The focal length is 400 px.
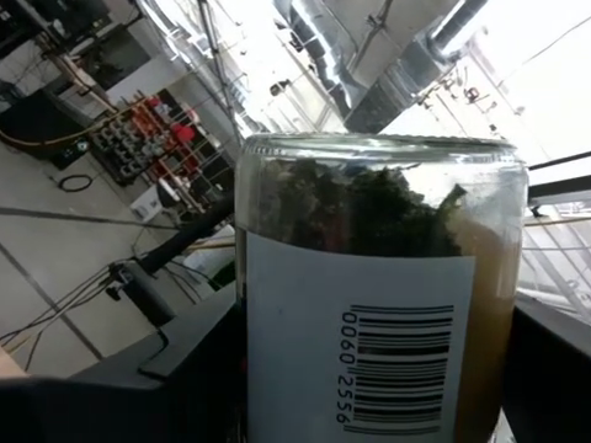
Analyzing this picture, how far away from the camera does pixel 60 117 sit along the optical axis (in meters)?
3.878

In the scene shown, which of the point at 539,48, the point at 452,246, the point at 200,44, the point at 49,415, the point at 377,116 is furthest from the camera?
the point at 200,44

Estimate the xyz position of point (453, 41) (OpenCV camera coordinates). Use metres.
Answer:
(1.011, -1.152, 2.469)

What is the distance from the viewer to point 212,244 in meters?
1.151

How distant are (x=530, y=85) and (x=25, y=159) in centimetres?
420.6

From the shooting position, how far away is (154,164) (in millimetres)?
4567

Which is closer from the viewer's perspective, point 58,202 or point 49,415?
point 49,415

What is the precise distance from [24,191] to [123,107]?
1515mm

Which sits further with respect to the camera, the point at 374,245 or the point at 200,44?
the point at 200,44

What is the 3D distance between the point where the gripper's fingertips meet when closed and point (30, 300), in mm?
2814

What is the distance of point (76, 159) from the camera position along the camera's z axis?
436.5 cm

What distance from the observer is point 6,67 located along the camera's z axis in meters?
3.813

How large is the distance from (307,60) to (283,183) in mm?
4422

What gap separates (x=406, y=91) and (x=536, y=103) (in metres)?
0.949

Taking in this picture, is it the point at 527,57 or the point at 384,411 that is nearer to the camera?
the point at 384,411

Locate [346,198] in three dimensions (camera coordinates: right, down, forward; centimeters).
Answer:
(0.8, -0.4, 6.4)

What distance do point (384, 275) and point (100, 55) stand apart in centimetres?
513.4

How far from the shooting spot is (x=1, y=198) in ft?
9.799

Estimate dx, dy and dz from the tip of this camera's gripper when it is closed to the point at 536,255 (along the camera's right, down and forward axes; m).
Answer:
(1.920, 0.253, 2.938)

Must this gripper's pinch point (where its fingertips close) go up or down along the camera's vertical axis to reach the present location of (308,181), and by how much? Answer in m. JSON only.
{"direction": "up", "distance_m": 0.027}

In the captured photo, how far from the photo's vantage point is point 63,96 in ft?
12.843

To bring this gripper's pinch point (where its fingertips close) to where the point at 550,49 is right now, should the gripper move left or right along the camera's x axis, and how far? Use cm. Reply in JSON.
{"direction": "right", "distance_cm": 148.6}

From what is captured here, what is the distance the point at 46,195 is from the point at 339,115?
2841 millimetres

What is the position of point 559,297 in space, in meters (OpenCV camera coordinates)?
(2.145, 0.616, 3.047)

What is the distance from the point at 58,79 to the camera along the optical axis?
3.879 m

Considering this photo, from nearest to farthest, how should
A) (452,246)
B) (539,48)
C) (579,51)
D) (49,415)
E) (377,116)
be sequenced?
(49,415) → (452,246) → (579,51) → (539,48) → (377,116)

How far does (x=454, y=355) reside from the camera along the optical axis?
67 mm
